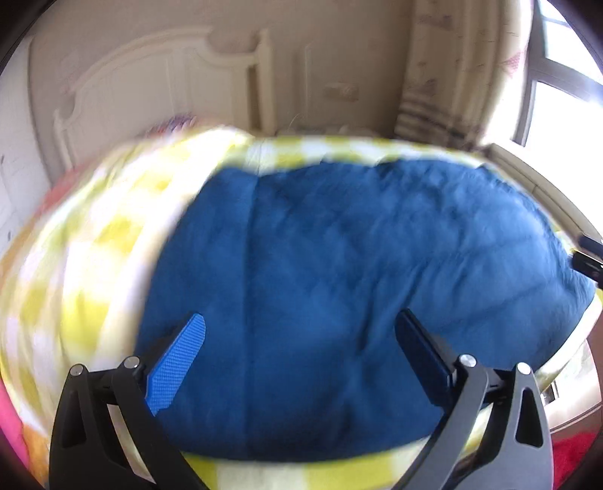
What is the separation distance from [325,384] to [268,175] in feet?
0.740

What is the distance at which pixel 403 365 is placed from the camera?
0.412 ft

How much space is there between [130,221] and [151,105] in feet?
3.896

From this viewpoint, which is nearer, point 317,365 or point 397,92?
point 317,365

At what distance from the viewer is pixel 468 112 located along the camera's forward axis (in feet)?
1.773

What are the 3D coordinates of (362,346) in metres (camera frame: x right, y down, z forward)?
(0.040, 0.063, 0.139)

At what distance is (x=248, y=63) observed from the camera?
0.839 m

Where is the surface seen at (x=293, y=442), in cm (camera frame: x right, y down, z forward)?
(-0.4, 10.8, 9.8)

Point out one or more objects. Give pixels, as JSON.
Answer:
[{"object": "bed", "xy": [83, 264]}]

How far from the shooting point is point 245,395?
123 millimetres

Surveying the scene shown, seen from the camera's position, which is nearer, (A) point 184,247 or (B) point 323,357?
(B) point 323,357

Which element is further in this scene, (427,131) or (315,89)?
(315,89)

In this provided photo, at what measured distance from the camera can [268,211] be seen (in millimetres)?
222

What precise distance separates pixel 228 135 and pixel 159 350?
1.662ft

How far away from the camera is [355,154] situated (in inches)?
16.48

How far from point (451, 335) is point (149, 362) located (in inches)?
7.22

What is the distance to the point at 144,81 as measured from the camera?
0.787 metres

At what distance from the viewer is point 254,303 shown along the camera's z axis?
0.162 meters
